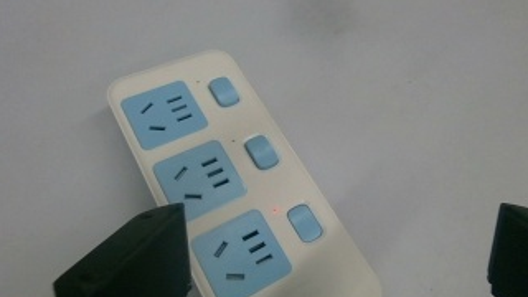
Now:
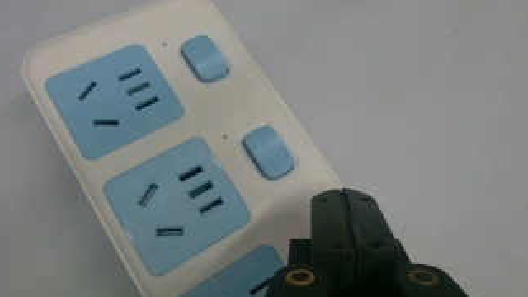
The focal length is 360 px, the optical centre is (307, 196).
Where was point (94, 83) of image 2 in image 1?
[151, 103]
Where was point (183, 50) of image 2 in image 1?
[210, 85]
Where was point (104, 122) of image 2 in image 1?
[156, 128]
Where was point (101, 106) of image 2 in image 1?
[155, 118]
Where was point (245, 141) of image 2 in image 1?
[246, 144]
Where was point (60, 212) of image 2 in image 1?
[116, 190]
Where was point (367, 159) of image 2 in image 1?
[335, 167]
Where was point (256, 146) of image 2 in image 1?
[253, 147]
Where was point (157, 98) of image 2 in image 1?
[191, 114]
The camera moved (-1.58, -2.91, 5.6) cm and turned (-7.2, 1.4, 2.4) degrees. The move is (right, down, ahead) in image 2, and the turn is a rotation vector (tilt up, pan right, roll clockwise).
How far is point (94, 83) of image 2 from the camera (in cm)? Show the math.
In image 1: (151, 103)
Lens distortion: small
With the camera's turn undone = (151, 103) rotated by (7.2, -1.4, -2.4) degrees = (129, 59)
Disparity in x = 129 - 94 = 35 px
Pixels from centre = 129 - 307 = -178 px
Depth = (focal length · move right - pixels from centre · move ahead) / disparity = (360 · (-1.58) - (-178) · 5.6) / 35 = (-568.8 - (-996.8)) / 35 = 428 / 35 = 12.2 cm
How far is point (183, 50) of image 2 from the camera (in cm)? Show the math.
In image 1: (210, 85)
Lens distortion: small
With the camera's turn undone = (210, 85) rotated by (7.2, -1.4, -2.4) degrees = (190, 37)
Disparity in y = 37 - 50 = -13 px
Pixels from centre = 37 - 196 = -159 px
Depth = (focal length · move down - pixels from centre · move ahead) / disparity = (360 · (-2.91) - (-159) · 5.6) / (-13) = (-1047.6 - (-890.4)) / (-13) = -157.2 / (-13) = 12.1 cm
